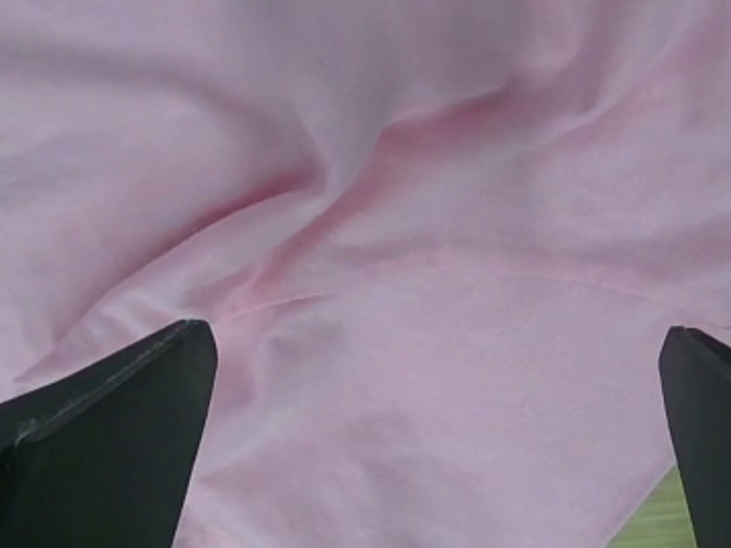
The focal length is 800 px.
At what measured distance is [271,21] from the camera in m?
0.218

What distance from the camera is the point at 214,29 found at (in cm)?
22.1

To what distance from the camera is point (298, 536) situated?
29.6cm

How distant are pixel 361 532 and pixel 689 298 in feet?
0.469

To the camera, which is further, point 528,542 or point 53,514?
point 528,542

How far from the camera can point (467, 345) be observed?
0.253m

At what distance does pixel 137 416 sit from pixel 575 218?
151 millimetres

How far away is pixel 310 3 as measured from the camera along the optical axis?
0.214 metres

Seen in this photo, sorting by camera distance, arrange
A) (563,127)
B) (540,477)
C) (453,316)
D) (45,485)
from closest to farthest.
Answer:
(45,485) → (563,127) → (453,316) → (540,477)

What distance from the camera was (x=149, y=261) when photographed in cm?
25.5

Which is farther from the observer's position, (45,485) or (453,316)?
(453,316)

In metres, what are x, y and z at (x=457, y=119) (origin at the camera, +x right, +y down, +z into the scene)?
(0.026, -0.044, 0.222)

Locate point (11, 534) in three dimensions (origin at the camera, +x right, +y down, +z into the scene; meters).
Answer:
(-0.036, 0.027, 0.087)

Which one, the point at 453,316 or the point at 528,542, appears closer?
the point at 453,316

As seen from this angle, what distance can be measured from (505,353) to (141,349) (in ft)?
0.490

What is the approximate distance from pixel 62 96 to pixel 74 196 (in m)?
0.030

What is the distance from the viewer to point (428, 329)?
0.829 feet

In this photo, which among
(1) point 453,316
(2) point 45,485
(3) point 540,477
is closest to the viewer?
(2) point 45,485

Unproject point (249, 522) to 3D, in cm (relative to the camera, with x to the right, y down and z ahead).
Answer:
(-4.1, 8.9, 29.6)

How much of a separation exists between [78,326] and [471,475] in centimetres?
13.7

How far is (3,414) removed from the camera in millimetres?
100

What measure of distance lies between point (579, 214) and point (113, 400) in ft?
0.516

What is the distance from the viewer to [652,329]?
24.3cm
